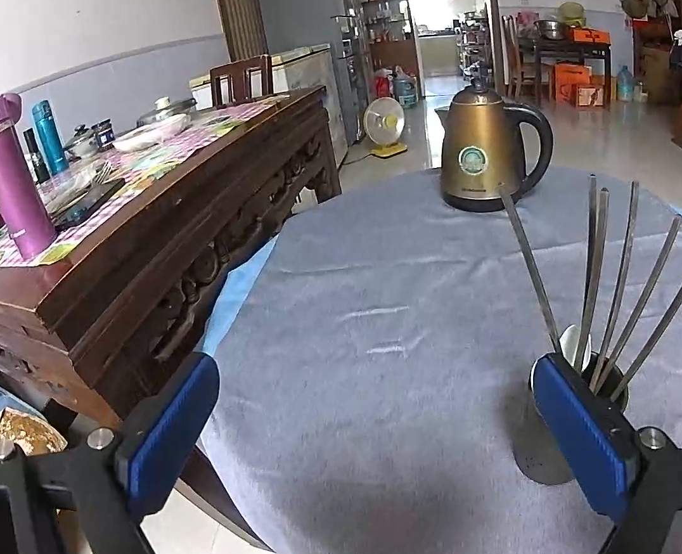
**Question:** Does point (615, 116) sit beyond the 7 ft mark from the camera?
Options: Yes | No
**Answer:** Yes

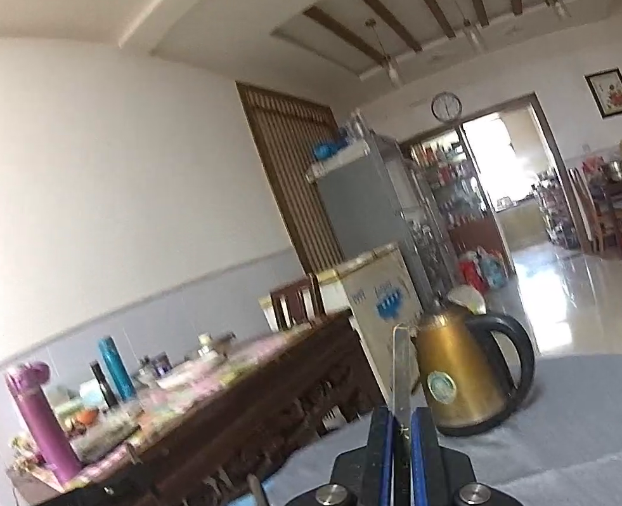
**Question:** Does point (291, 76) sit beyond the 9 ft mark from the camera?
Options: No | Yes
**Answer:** Yes

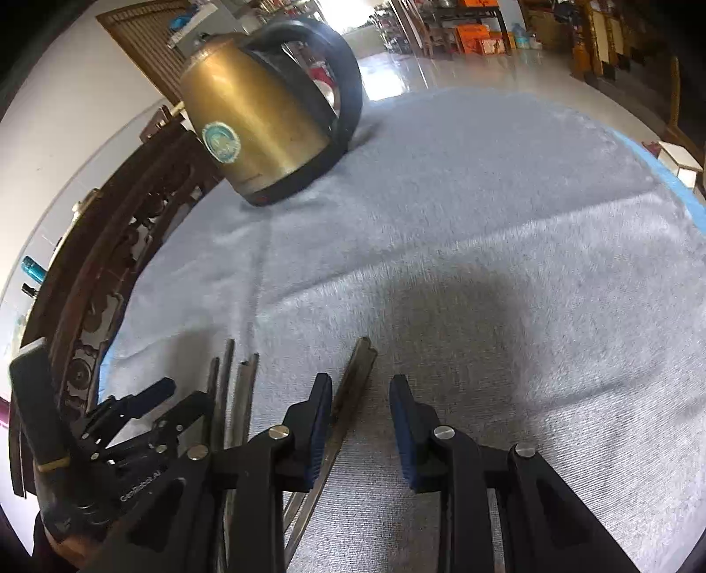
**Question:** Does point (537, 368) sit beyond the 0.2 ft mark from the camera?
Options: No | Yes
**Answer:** Yes

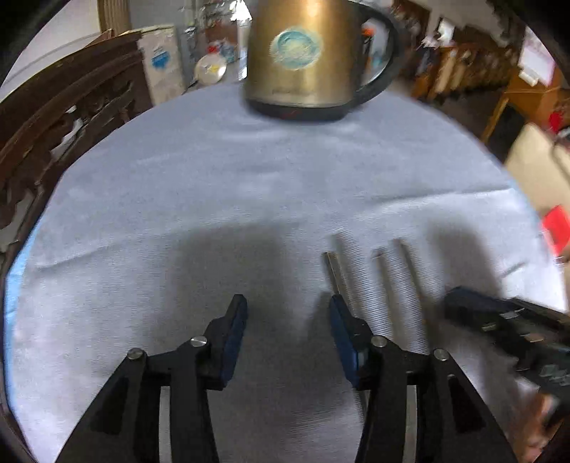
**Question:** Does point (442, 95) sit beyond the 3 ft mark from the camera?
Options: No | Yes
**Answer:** Yes

